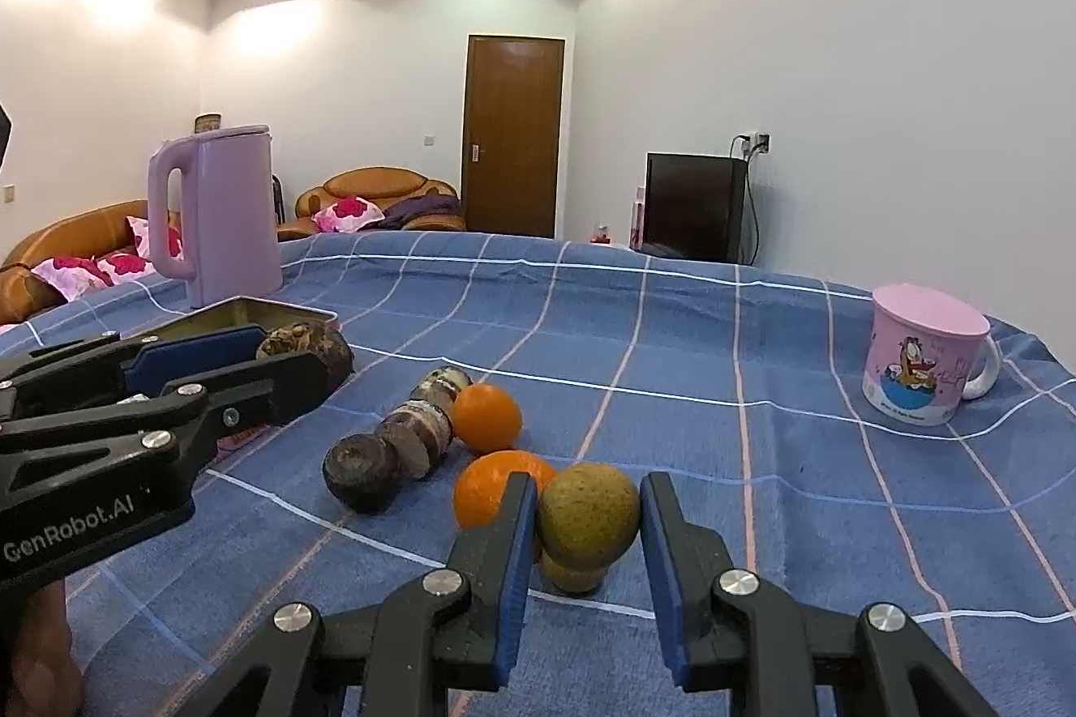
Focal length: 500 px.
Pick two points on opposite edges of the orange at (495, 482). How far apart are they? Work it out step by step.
Physical span ≈ 4.1 cm
Opposite edges: (453, 507), (540, 457)
Span in the image = √((540 − 453)² + (507 − 457)²) = 100 px
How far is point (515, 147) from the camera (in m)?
4.225
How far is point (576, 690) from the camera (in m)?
0.134
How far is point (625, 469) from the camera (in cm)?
25.3
